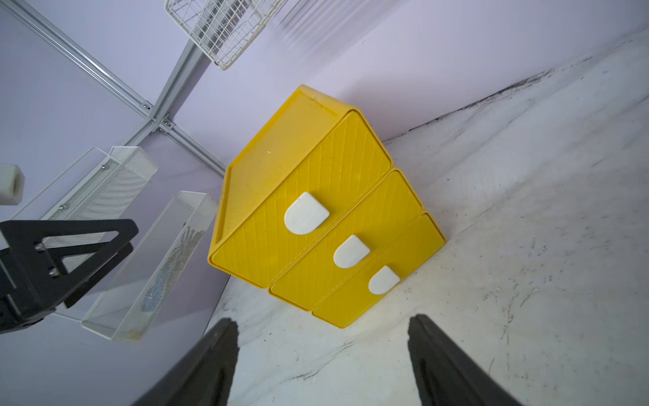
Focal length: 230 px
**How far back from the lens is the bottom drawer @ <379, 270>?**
Looking through the camera, the bottom drawer @ <379, 270> is about 28.4 centimetres away.

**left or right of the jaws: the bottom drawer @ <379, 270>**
To reach the bottom drawer @ <379, 270>, the hand has to go right.

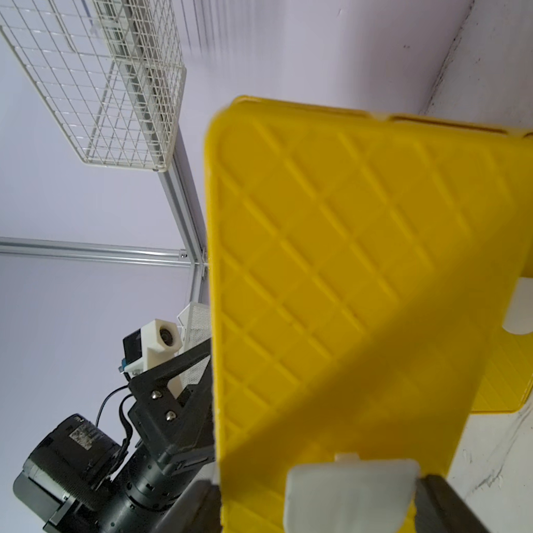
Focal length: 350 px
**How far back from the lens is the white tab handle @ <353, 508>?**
Looking through the camera, the white tab handle @ <353, 508> is about 9.2 centimetres away.

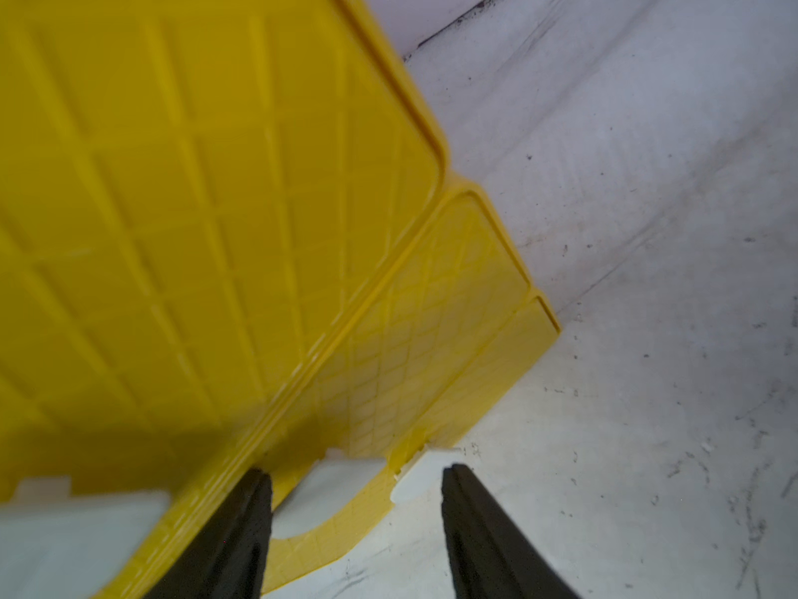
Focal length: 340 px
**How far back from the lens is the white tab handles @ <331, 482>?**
Looking through the camera, the white tab handles @ <331, 482> is about 10.5 centimetres away.

